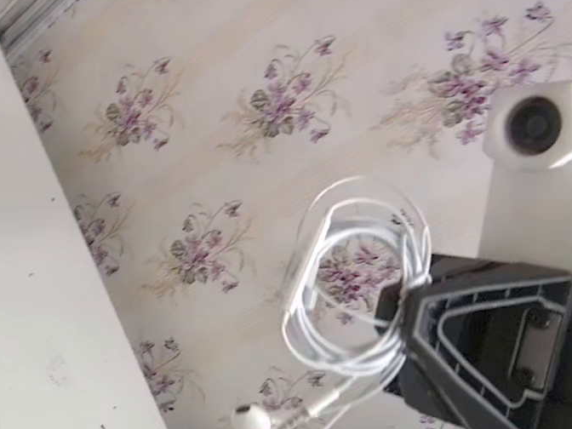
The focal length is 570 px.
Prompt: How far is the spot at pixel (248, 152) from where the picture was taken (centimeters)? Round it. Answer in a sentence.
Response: Relative to the camera, the spot at pixel (248, 152) sits at a depth of 78cm.

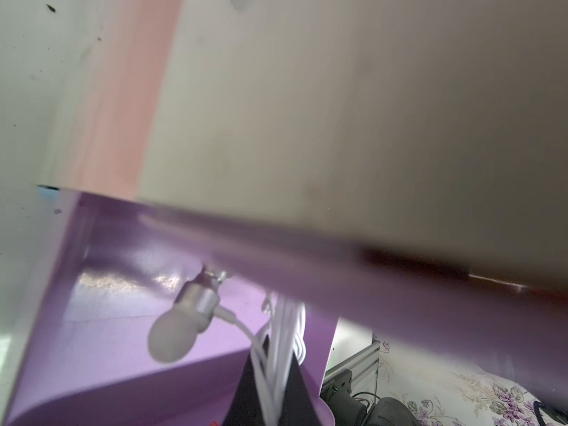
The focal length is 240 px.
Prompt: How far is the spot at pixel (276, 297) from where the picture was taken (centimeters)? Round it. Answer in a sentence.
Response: Relative to the camera, the spot at pixel (276, 297) sits at a depth of 7cm.

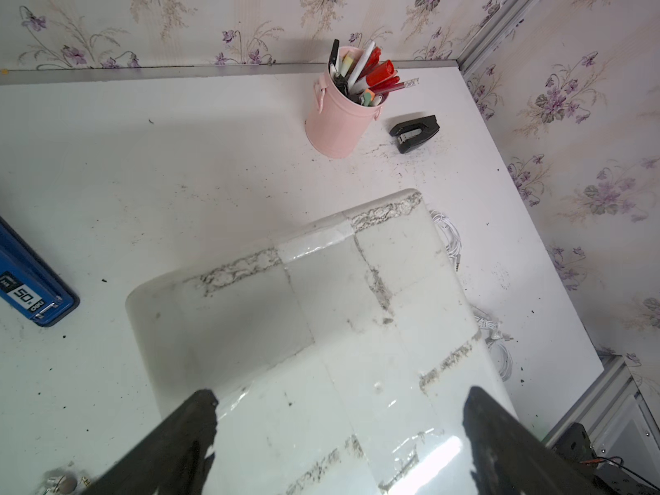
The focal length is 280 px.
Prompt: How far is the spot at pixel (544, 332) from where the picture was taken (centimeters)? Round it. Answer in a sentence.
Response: Relative to the camera, the spot at pixel (544, 332) sits at a depth of 53cm.

